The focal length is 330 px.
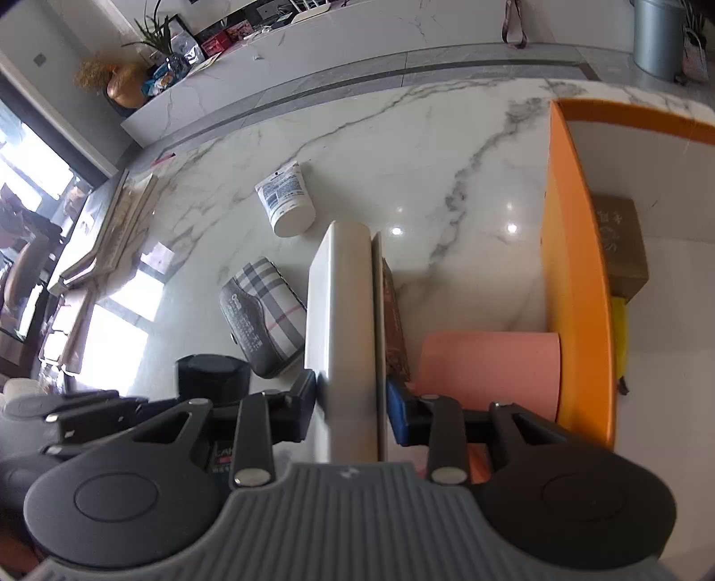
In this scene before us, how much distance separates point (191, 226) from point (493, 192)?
34.9cm

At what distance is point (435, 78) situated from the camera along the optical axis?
102.0 cm

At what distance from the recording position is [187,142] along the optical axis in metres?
1.637

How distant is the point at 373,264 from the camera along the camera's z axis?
0.154 m

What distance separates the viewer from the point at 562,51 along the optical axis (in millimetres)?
867

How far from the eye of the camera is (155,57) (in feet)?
4.791

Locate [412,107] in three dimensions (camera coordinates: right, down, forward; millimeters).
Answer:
(69, -219, 331)

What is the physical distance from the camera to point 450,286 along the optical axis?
22.3cm

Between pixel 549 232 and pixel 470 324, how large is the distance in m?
0.077

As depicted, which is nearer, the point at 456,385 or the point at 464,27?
the point at 456,385

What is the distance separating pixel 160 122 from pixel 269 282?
7.606ft

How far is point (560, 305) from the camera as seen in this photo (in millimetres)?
144

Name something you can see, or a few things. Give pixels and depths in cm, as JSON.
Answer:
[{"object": "marble table", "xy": [447, 147], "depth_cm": 28.4}, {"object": "orange cardboard box", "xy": [576, 276], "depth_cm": 11.2}, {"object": "flat white box", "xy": [341, 313], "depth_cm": 13.8}]

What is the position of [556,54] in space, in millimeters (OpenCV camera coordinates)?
(814, -981, 869)

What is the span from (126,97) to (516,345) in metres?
2.548

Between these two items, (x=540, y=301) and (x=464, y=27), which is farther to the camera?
(x=464, y=27)

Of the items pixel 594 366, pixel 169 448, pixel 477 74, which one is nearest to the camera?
pixel 169 448

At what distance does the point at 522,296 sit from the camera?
7.89 inches
